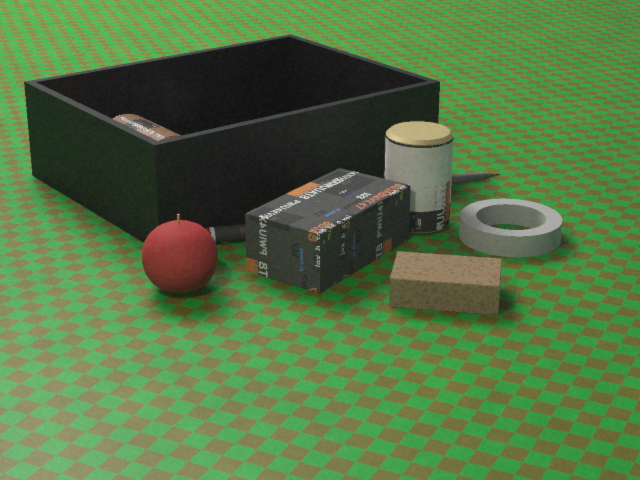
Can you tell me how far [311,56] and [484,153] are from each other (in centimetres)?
26.8

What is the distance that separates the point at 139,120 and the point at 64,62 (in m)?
0.629

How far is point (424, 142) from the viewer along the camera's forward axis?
1.334 m

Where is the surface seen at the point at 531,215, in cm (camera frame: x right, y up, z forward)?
(23.5, 2.7, 139.3)

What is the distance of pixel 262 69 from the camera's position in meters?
1.704

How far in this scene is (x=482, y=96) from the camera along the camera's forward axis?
1.878 metres

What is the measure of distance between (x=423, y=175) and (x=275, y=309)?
0.250 meters

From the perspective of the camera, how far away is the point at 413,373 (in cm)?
109.0

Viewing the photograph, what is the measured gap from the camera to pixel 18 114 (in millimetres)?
1781

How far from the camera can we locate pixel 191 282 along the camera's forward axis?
1209 mm

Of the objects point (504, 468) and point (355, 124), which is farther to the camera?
point (355, 124)

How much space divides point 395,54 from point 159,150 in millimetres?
895

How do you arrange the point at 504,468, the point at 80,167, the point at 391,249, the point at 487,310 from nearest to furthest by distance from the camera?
the point at 504,468 → the point at 487,310 → the point at 391,249 → the point at 80,167

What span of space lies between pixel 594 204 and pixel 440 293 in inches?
13.93

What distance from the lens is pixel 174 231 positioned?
120.8 centimetres

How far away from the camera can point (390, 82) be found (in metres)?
1.569

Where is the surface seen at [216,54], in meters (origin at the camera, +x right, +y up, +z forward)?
(-0.136, 0.244, 1.649)

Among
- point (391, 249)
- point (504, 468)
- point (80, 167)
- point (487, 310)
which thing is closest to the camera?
point (504, 468)

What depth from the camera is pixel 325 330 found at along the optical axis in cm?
116.4

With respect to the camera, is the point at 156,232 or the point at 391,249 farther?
the point at 391,249

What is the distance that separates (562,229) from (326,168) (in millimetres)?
276

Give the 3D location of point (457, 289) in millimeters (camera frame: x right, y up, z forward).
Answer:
(131, -47, 1191)
